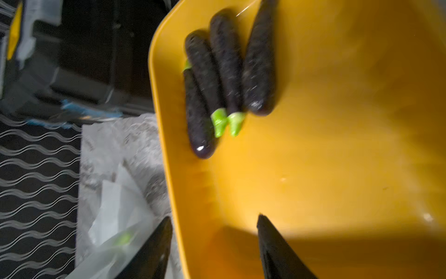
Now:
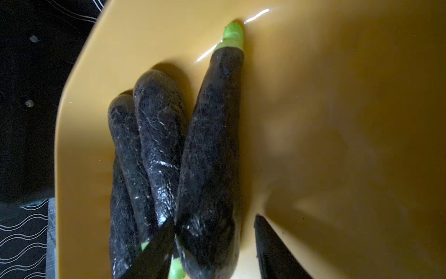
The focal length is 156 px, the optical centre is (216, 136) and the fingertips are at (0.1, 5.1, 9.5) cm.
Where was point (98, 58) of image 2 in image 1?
[192, 1]
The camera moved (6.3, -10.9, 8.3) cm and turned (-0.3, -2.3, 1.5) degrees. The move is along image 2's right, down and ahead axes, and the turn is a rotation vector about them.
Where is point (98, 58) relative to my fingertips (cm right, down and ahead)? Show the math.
In image 1: (192, 1)
Lens distortion: small
Without the rotation = (192, 1) rotated by (0.3, 2.3, -1.5) degrees = (195, 1)
Disparity in x = 195 - 98 = 97 px
Pixels from centre = 195 - 216 = -21 px
Depth = (focal length * move right - pixels from centre * move ahead) / disparity = (156 * 6.3 - (-21) * 8.3) / 97 = (982.8 - (-174.3)) / 97 = 1157.1 / 97 = 11.9 cm
Right of the camera: about -9.0 cm
Down from the camera: about -5.6 cm
From the fingertips = (right, down, depth) - fingertips = (-9.0, -5.6, 11.9) - (0.1, 5.1, 9.5) = (-9.1, -10.7, 2.4) cm
Between the fingers? no
